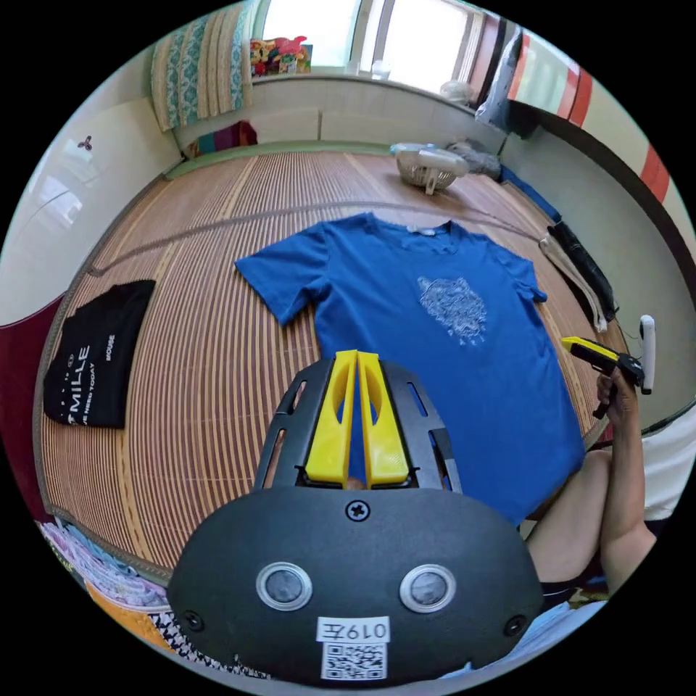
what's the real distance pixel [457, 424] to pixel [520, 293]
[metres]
Close to 0.580 metres.
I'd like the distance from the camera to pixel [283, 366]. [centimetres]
It's 40.3 centimetres away.
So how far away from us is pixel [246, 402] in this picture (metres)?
That's 0.367 metres.
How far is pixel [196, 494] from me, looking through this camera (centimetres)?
It's roughly 27.8 centimetres from the lens.
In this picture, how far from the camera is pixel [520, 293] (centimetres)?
About 58.6 centimetres.
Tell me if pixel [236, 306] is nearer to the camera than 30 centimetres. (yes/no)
No.
